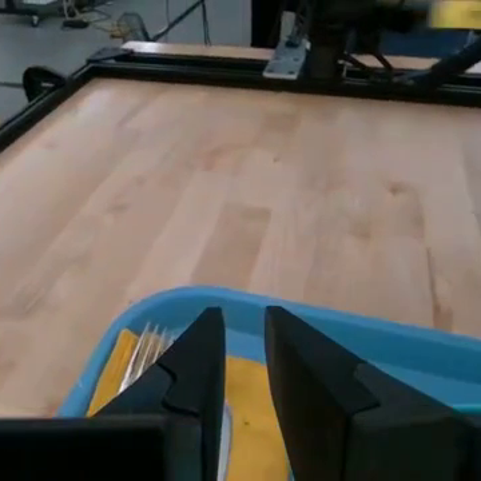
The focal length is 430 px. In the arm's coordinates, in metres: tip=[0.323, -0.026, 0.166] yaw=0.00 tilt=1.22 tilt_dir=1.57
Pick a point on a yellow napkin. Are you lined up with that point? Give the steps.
Yellow napkin: at (257, 454)
Where the gripper would land, going straight down: below the picture
Error right in the picture ≈ 0.022 m
Error up in the picture ≈ 0.038 m
Picture right, in the arm's axes = (cos(yaw), sin(yaw)) = (cos(0.00), sin(0.00)) = (1.000, 0.000)
Picture up, in the arm's axes = (-sin(yaw), cos(yaw)) = (0.000, 1.000)
Move = error right × picture right + error up × picture up = 0.022 × (1.000, 0.000) + 0.038 × (0.000, 1.000) = (0.022, 0.038) m
New position = tip + move = (0.323, -0.026) + (0.022, 0.038) = (0.345, 0.012) m
Length of the move = √(0.022² + 0.038²) = 0.044 m
Lined up (within 0.02 m)? 0.044 ≥ 0.02, so no
